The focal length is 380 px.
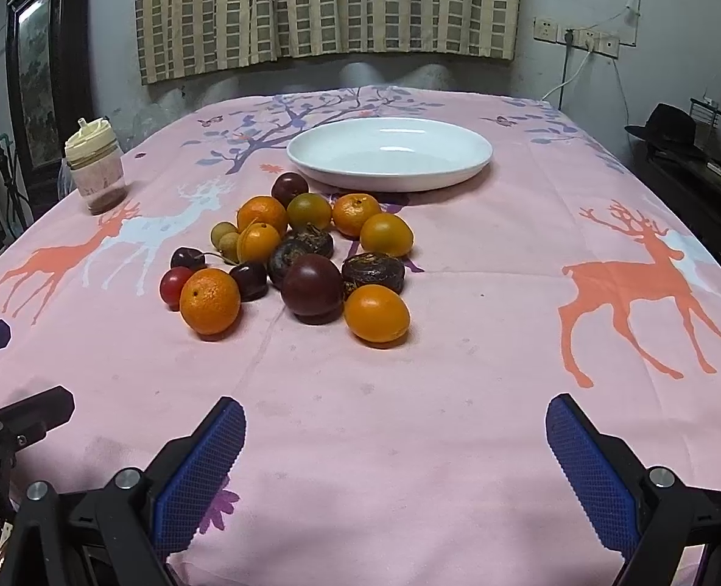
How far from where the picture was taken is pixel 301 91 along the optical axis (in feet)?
4.067

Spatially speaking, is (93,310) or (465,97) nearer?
(93,310)

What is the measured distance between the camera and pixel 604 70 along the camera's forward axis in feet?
3.218

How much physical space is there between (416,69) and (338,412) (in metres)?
1.291

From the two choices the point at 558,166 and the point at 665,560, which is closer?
the point at 665,560

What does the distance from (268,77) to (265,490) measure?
1.427 metres

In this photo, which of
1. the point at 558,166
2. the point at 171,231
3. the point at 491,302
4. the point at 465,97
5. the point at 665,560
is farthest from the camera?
the point at 465,97

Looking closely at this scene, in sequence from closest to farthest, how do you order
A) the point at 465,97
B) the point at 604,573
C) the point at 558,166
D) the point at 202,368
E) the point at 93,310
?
the point at 604,573, the point at 202,368, the point at 93,310, the point at 558,166, the point at 465,97

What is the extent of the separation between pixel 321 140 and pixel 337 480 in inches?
18.21

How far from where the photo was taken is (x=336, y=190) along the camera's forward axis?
15.80 inches

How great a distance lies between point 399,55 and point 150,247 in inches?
45.44

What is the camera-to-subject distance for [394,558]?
0.407 ft

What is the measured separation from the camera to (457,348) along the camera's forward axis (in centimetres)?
21.8

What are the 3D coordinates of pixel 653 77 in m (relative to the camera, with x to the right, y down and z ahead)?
(1.090, -0.837, 0.919)

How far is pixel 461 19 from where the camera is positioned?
2.925 ft

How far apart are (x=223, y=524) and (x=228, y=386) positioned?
86mm

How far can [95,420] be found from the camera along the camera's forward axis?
182 millimetres

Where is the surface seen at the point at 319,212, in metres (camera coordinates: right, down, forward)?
(-0.037, -0.071, 0.324)

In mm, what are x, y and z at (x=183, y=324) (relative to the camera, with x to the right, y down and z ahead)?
(-130, 23, 253)

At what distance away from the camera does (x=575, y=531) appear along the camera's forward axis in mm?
119

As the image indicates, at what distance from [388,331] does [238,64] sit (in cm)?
125.1

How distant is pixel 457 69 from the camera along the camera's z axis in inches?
44.03

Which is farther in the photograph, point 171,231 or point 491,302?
point 171,231
